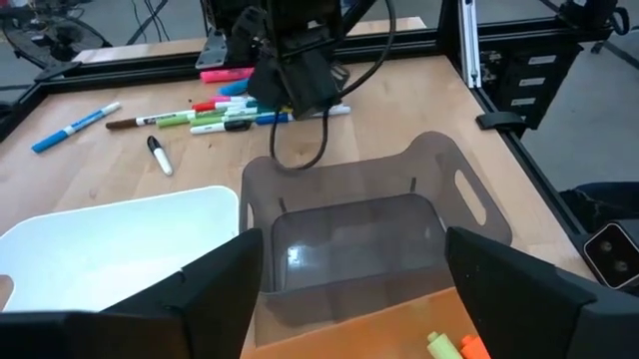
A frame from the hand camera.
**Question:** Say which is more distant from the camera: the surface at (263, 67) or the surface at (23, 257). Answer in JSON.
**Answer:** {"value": "surface at (263, 67)"}

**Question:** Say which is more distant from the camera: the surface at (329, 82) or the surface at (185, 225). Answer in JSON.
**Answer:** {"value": "surface at (329, 82)"}

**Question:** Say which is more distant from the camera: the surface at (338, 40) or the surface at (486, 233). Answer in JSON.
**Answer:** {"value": "surface at (338, 40)"}

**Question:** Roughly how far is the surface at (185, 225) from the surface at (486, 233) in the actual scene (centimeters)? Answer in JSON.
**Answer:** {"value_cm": 25.9}

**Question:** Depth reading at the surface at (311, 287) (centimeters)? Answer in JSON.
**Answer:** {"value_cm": 21.5}

